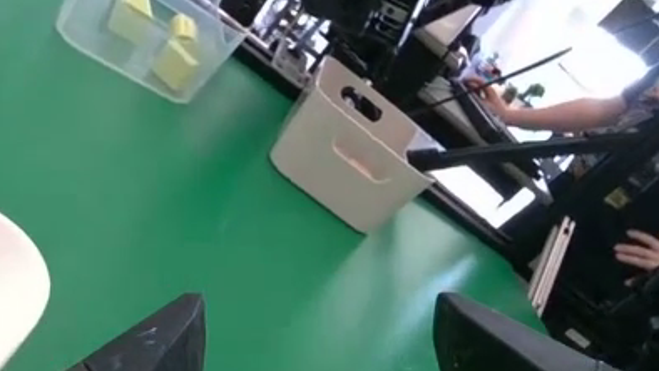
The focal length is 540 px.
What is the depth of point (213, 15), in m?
0.423
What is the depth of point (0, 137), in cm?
30.0
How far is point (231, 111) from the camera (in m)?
0.544
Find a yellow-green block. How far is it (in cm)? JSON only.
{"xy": [132, 9], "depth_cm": 41.0}
